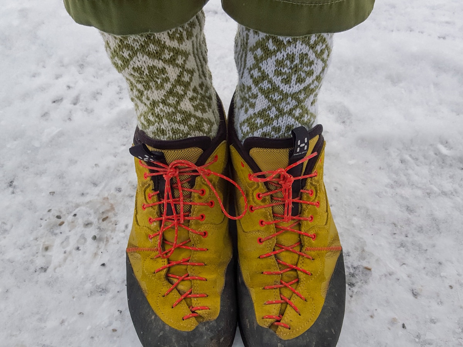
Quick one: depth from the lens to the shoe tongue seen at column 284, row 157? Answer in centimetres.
47.1

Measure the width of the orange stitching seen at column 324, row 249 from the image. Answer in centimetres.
0.4

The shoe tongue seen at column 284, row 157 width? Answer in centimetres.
6.4

